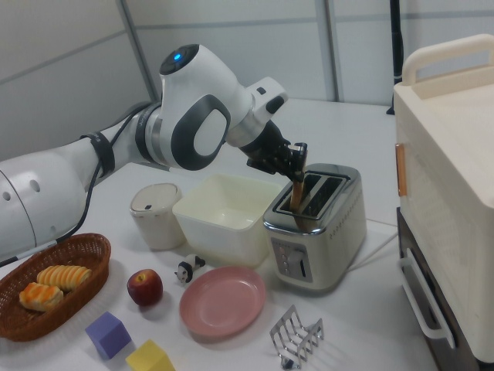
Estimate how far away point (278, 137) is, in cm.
80.5
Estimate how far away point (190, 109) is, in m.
0.66
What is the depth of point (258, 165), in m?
0.89
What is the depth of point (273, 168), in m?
0.87
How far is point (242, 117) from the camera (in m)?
0.73
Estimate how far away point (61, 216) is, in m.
0.53
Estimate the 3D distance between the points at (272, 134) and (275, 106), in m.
0.05
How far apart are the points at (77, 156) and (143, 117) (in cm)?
11.8
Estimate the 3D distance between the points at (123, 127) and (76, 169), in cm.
17.0
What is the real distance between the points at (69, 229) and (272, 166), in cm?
41.6
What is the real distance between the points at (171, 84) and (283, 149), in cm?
24.5
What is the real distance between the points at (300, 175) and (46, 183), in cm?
49.7
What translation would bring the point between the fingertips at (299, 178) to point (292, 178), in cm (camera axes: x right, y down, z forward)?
-1.3, 0.2, -1.0
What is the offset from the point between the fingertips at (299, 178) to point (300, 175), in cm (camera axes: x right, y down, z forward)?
0.0, -0.5, -2.6
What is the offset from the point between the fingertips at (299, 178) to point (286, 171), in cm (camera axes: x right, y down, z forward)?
-2.6, -1.1, -2.5
